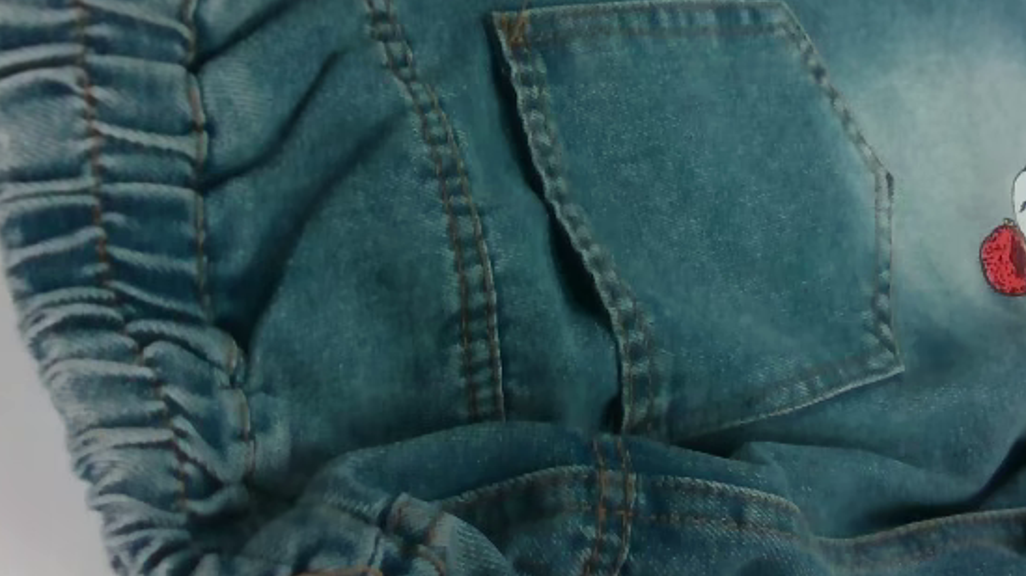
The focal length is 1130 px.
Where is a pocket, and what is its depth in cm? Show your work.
Pixel: (715, 181)
Endpoints: (658, 1), (787, 410)
Size in pixels = √((787 − 658)² + (410 − 1)²) = 429 px
Actual size ≈ 11.4 cm
Depth = focal length × actual size / size in pixels = 1130 × 11.4 / 429 = 30.0 cm
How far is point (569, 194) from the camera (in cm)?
27.8
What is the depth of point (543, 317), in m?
0.256
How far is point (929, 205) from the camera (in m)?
0.357
